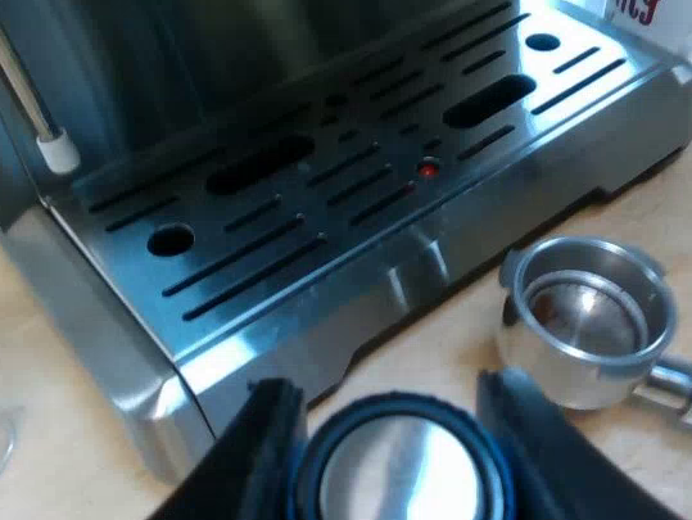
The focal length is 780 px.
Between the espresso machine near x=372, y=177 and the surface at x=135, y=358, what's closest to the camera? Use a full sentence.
The espresso machine near x=372, y=177 and the surface at x=135, y=358 differ in depth, and the closer of them is the surface at x=135, y=358.
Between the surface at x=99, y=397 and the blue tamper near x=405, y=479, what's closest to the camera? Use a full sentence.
The surface at x=99, y=397 and the blue tamper near x=405, y=479 differ in depth, and the closer of them is the blue tamper near x=405, y=479.
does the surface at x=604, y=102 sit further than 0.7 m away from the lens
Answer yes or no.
no
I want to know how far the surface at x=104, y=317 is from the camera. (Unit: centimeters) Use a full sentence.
The camera is separated from the surface at x=104, y=317 by 30.0 cm.
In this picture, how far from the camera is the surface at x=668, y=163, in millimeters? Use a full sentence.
The distance between the lens and the surface at x=668, y=163 is 423 mm.
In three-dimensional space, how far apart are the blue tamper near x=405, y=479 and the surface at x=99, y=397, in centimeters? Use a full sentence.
A string stretched from the blue tamper near x=405, y=479 to the surface at x=99, y=397 would measure 28.0 cm.
